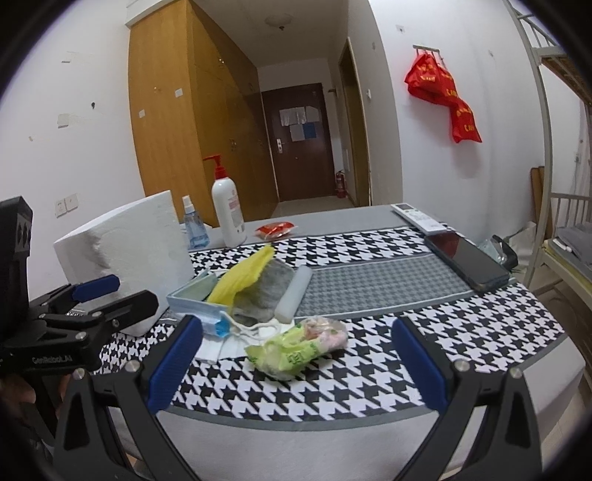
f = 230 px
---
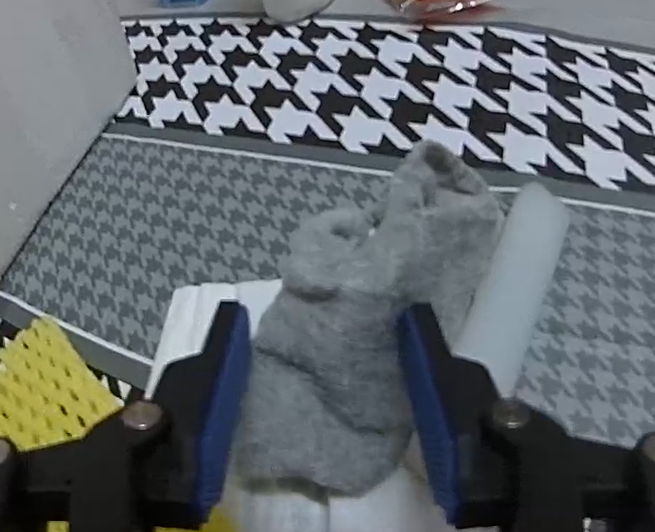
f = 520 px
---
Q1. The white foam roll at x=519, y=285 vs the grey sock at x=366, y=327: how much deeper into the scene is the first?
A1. around 3.4 centimeters

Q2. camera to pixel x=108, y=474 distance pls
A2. around 6.8 centimeters

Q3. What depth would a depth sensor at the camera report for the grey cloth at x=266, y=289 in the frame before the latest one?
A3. around 25.8 centimeters

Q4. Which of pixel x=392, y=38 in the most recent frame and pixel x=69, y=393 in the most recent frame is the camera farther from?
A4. pixel x=392, y=38 in the most recent frame

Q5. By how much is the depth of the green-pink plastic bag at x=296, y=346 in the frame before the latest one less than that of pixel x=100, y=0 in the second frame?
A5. 5.4 centimeters

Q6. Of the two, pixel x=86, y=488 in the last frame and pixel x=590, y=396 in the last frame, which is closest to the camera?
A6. pixel x=86, y=488 in the last frame

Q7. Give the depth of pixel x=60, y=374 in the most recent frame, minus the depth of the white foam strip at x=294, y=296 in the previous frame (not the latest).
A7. -12.4 centimeters

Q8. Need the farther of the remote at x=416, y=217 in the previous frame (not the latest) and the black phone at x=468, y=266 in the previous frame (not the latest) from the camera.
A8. the remote

